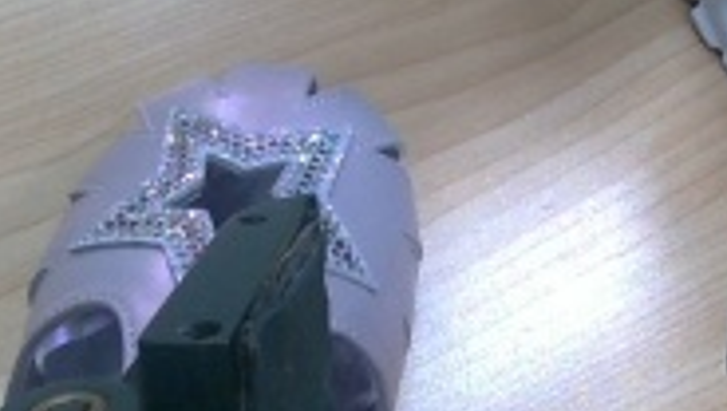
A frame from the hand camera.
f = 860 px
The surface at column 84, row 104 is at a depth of 21.3 cm.
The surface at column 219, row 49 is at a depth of 22.4 cm.
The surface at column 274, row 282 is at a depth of 9.0 cm.
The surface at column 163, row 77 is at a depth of 21.8 cm.
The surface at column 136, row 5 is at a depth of 22.9 cm.
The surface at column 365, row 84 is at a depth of 22.1 cm.
